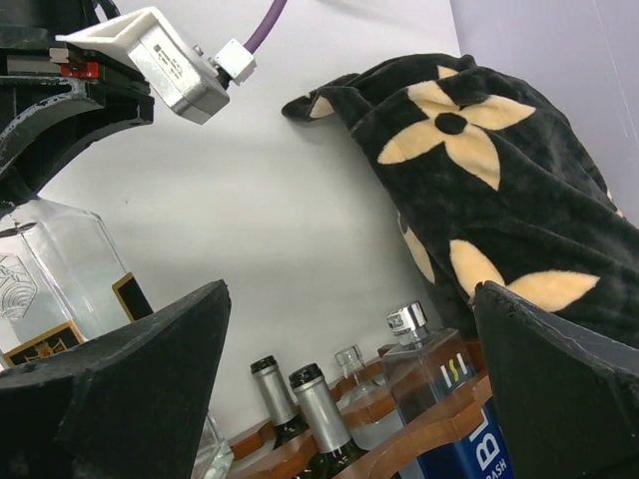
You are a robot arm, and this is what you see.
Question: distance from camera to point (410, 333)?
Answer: About 37.3cm.

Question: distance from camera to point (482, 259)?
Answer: About 41.0cm.

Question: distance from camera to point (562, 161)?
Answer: About 43.9cm.

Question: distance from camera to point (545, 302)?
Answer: About 37.2cm.

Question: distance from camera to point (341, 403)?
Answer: About 47.6cm.

